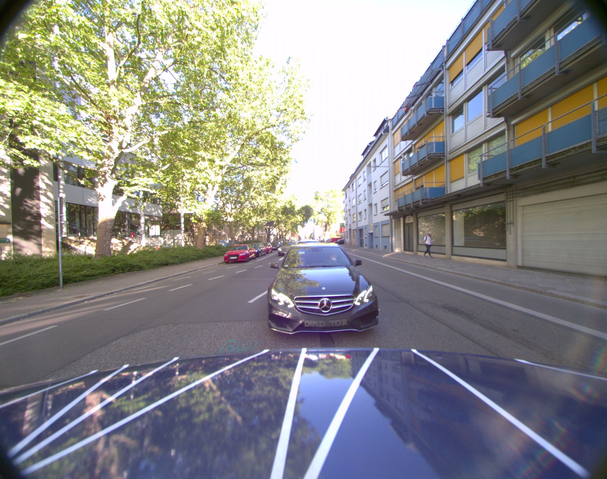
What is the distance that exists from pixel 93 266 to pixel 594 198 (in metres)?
18.2

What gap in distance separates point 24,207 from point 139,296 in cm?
1291

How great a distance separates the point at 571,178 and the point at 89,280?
58.5 feet

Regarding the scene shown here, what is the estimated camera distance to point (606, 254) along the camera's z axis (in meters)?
6.25

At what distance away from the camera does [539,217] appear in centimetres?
800

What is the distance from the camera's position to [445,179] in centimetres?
1334

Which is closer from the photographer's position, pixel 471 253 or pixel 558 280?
pixel 558 280

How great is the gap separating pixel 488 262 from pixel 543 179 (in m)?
4.11

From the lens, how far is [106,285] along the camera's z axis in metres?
8.66

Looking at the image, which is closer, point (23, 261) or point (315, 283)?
point (315, 283)

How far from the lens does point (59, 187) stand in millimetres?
18641

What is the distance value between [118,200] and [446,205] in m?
18.3

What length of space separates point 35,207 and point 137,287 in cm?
1175

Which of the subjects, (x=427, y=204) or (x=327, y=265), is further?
(x=427, y=204)

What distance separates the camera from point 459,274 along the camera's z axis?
29.8 ft

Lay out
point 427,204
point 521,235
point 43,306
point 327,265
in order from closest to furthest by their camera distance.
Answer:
point 327,265 < point 43,306 < point 521,235 < point 427,204

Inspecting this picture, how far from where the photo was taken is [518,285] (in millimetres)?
6871

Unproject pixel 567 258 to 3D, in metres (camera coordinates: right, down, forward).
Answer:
(8.89, 0.57, 7.22)

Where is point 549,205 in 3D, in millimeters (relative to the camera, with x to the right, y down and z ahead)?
(8810, -1289, 7657)

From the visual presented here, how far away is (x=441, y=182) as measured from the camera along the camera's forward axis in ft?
44.8

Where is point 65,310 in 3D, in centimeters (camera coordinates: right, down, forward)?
(-660, 188, 588)

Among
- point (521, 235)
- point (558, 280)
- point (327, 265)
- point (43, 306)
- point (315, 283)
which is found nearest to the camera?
point (315, 283)

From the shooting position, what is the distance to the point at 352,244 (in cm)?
4112
